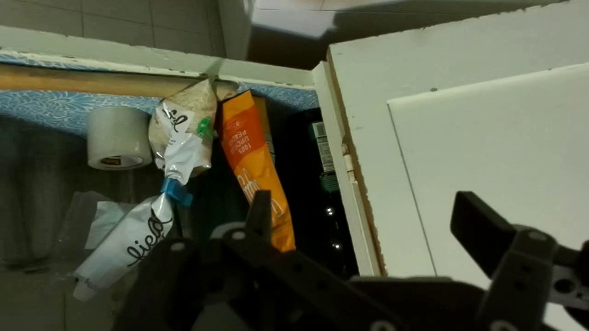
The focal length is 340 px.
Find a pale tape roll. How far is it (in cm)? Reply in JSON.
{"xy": [118, 138], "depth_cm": 32.5}
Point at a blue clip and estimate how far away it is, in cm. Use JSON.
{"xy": [176, 191], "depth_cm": 32.5}
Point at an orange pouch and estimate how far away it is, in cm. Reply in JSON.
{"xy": [253, 161], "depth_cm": 34.0}
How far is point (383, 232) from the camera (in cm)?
30.1
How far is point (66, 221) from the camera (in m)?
0.310
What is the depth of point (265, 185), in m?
0.333
